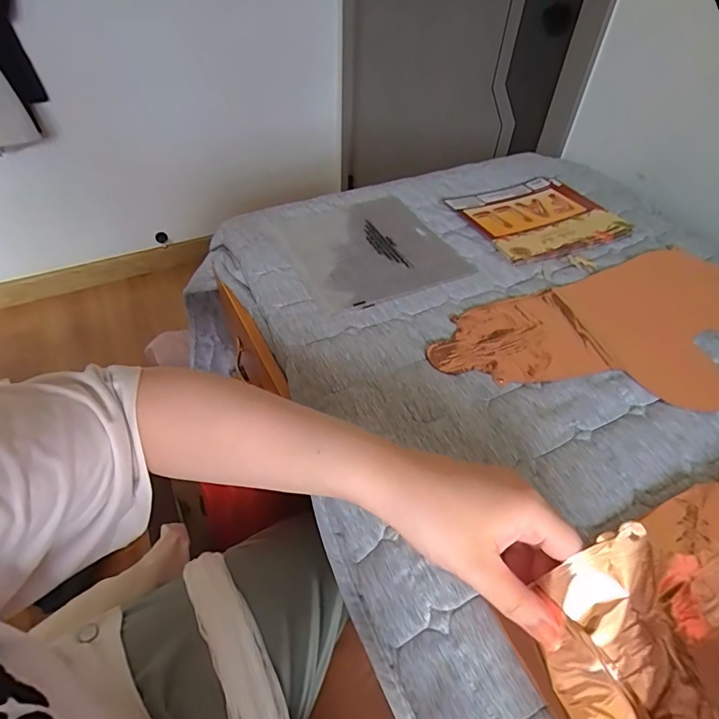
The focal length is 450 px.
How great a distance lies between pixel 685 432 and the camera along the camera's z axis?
0.395m

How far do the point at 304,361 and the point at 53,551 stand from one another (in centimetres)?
24.4

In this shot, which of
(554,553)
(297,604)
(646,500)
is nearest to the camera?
(554,553)

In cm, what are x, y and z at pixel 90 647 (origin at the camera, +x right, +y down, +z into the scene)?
(-27.1, 29.0, 45.4)

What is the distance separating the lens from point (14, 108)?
3.438 ft

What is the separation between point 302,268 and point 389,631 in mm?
376

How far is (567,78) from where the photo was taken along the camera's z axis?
0.885 metres

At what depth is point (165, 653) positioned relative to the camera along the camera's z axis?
0.427 m

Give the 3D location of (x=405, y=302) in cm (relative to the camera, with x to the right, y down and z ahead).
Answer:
(5.1, -6.4, 50.8)

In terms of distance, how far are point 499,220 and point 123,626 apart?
66.4cm

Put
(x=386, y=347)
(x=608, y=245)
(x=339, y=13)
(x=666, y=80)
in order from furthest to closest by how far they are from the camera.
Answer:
(x=339, y=13), (x=666, y=80), (x=608, y=245), (x=386, y=347)

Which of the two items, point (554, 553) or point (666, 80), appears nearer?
point (554, 553)

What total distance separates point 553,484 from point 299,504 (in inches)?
13.93

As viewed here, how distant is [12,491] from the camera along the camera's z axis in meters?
0.253

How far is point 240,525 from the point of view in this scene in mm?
649

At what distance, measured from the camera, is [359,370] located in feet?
1.414

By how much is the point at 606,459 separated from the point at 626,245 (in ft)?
1.168

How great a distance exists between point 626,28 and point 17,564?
1.115 m

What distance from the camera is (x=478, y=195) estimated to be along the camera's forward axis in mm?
680

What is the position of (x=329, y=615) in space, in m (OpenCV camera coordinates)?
(-0.034, 0.298, 0.523)

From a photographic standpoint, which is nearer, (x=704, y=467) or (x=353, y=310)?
(x=704, y=467)

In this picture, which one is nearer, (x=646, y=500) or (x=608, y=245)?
(x=646, y=500)

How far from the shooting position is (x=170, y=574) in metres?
0.554
